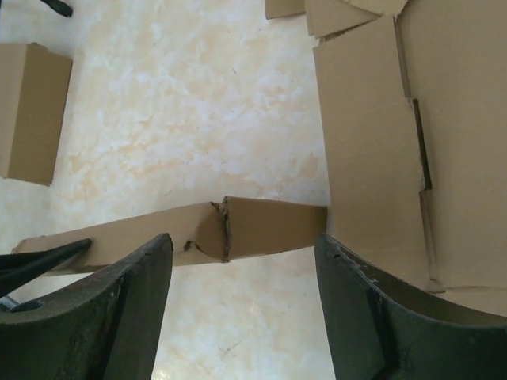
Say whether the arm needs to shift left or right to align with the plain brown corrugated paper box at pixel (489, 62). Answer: Right.
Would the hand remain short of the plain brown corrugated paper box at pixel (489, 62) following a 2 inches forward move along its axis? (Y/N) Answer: Y.
